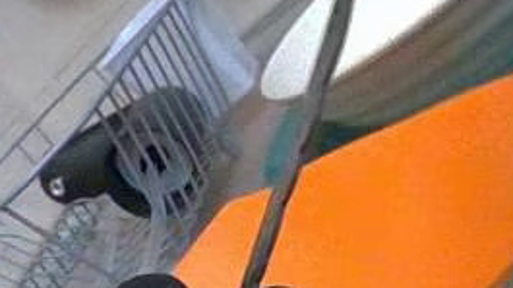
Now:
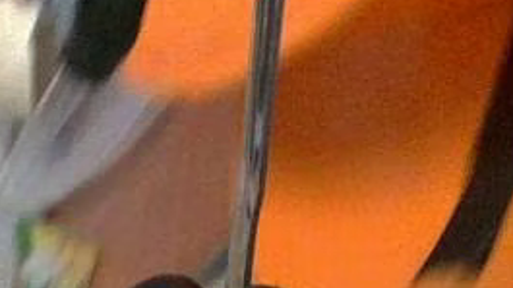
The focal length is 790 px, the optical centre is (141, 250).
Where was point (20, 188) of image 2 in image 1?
out of view
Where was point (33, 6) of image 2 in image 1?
out of view
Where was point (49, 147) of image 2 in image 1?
out of view
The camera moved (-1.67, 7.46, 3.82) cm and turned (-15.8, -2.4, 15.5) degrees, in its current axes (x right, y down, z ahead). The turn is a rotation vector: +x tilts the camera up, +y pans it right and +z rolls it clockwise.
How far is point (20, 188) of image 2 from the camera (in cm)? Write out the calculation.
In image 1: out of view, so can't triangulate
Depth by eye ~ 50.7 cm
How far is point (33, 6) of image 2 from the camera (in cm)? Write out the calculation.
In image 1: out of view, so can't triangulate
Depth by eye ~ 48.0 cm
